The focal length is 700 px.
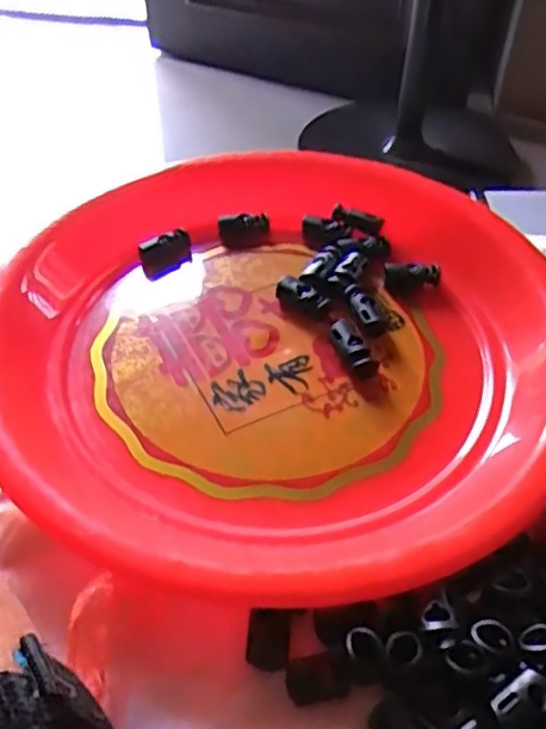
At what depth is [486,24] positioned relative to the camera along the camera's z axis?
1422 mm

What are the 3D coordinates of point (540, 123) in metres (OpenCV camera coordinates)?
(0.522, -0.468, 1.426)

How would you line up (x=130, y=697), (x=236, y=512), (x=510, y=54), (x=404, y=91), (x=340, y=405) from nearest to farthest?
(x=130, y=697)
(x=236, y=512)
(x=340, y=405)
(x=404, y=91)
(x=510, y=54)

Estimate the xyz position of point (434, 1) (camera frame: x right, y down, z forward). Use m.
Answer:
(0.245, -0.550, 1.119)

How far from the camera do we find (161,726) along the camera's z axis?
21.5cm

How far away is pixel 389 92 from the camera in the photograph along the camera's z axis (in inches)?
57.55

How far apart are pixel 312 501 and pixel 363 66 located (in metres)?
1.390

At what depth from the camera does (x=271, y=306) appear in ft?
1.122

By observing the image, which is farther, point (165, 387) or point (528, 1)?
point (528, 1)

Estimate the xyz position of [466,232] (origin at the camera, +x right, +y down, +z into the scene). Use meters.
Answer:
(0.097, -0.066, 0.362)

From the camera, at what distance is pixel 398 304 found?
1.137 ft

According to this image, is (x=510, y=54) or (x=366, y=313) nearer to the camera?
(x=366, y=313)

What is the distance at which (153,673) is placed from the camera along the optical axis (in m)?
0.224

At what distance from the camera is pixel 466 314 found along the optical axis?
0.341 meters

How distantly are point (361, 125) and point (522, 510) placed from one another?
1405 millimetres

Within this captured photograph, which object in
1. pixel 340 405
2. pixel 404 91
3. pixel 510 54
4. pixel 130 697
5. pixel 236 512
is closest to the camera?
pixel 130 697

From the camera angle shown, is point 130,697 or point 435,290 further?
point 435,290

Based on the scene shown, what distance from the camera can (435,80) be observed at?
1249mm

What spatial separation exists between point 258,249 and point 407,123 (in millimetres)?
992

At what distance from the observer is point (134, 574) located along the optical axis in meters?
0.227

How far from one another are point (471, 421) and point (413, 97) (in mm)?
1053

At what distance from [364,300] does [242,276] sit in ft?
0.217
